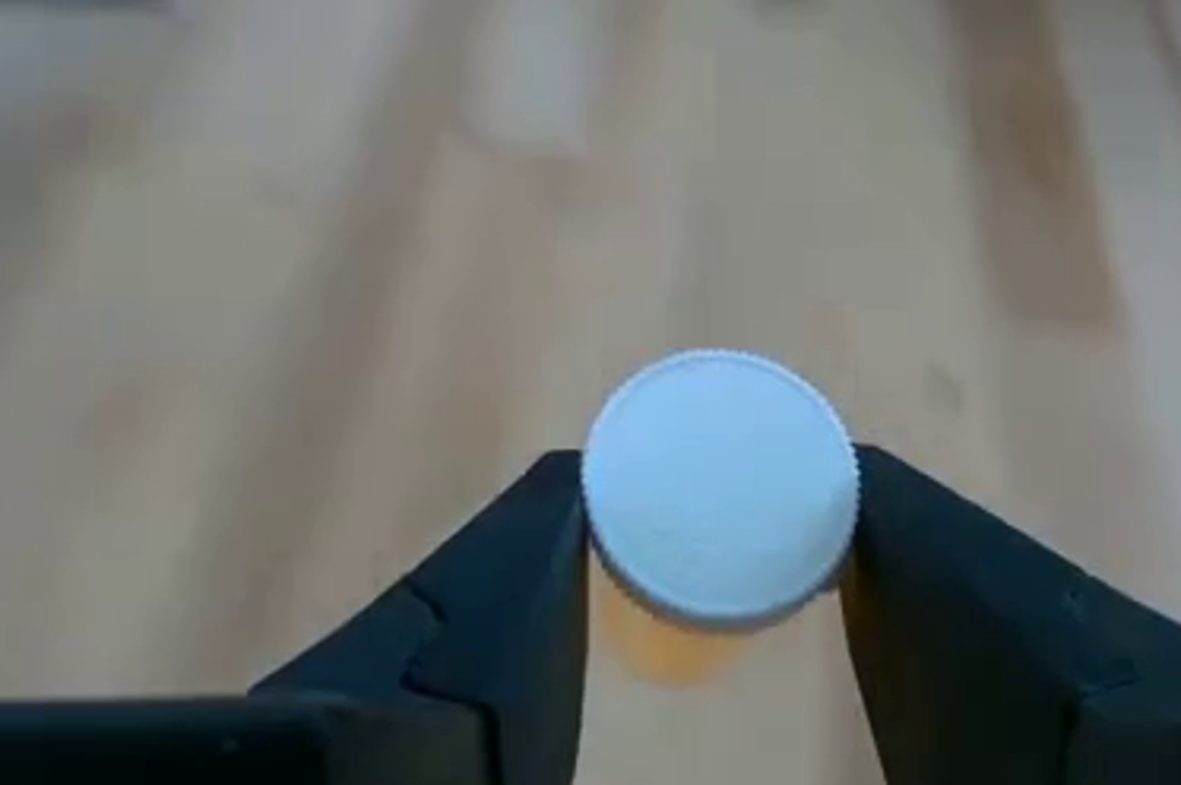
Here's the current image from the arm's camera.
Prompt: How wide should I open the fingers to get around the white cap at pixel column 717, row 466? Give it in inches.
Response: 1.0 inches

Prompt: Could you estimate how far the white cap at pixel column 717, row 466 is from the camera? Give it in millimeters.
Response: 96 millimeters

